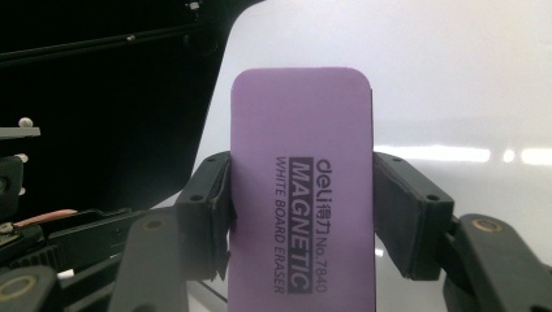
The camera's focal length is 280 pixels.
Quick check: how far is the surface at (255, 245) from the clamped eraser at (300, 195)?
2.1 cm
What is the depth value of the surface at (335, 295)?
8.8 cm
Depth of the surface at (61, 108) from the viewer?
92.9 cm
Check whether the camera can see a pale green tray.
no
